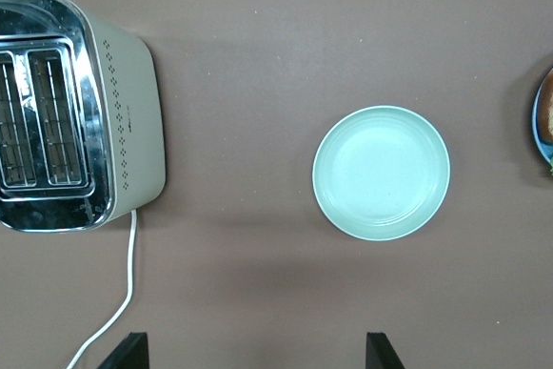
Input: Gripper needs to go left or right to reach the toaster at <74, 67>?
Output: Left, judging by the image.
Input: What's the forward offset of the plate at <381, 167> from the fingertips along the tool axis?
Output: 39.9 centimeters or so.
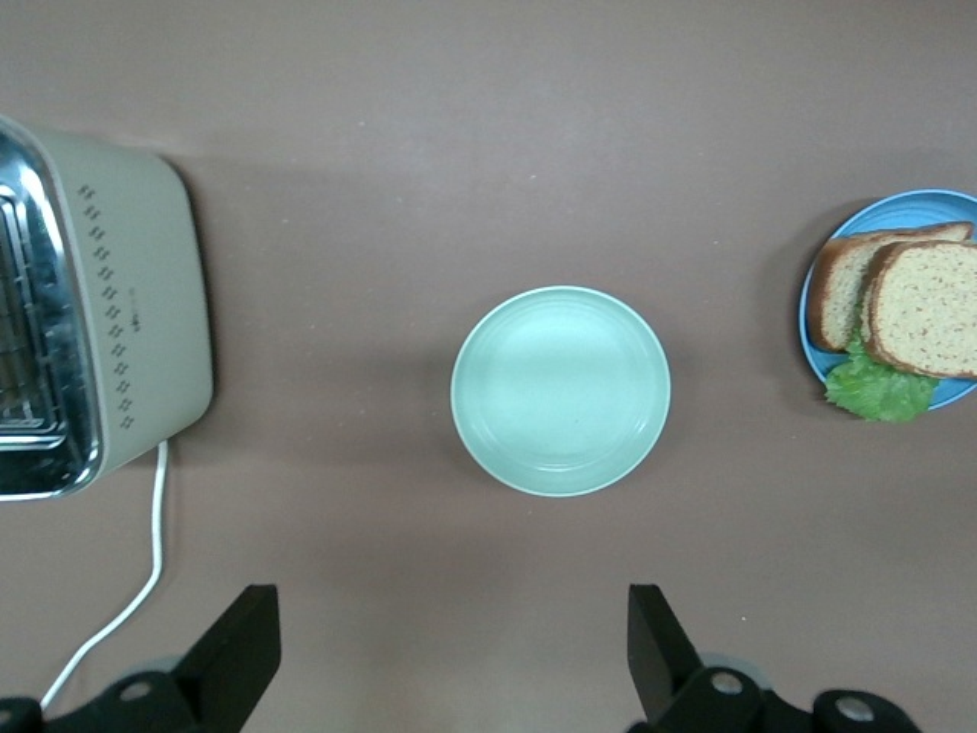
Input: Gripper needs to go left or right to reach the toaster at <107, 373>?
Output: Left, judging by the image.
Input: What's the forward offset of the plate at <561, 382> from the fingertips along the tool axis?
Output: 39.6 centimeters or so.
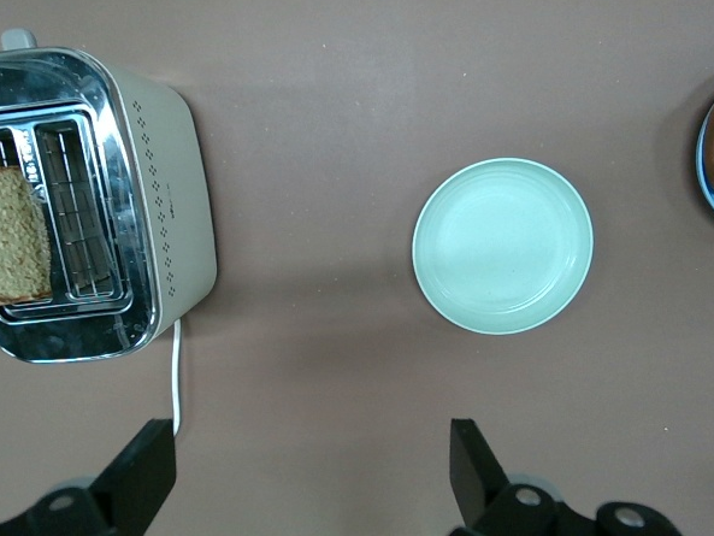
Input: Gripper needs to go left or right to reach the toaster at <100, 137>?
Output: Left, judging by the image.
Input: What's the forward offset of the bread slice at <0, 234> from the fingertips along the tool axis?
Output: 19.8 centimeters or so.
